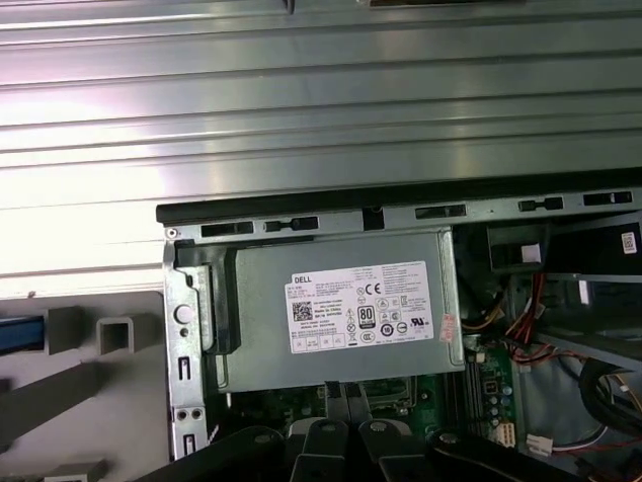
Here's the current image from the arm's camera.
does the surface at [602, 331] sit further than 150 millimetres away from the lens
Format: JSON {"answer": true}
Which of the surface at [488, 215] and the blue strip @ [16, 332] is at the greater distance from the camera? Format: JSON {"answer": "blue strip @ [16, 332]"}
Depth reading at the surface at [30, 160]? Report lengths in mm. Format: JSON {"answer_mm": 378}
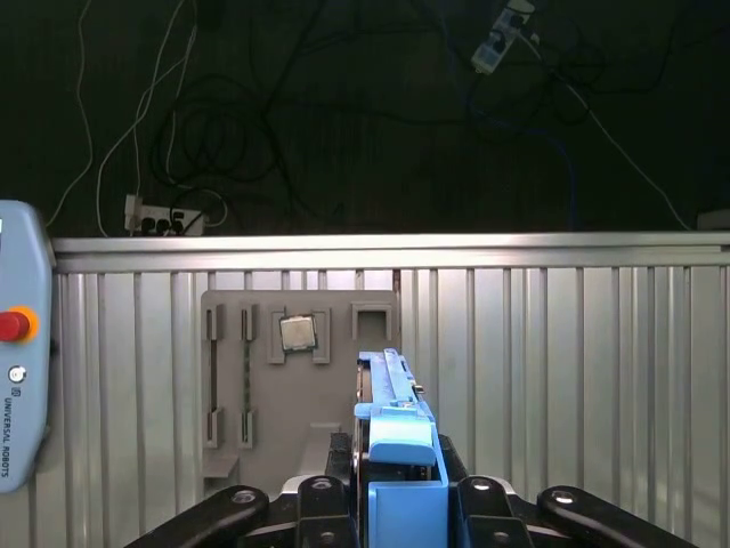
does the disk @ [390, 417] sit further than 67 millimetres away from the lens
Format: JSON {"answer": true}
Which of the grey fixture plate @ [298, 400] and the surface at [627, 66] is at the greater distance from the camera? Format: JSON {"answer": "surface at [627, 66]"}
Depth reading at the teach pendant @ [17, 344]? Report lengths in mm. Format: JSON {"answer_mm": 448}
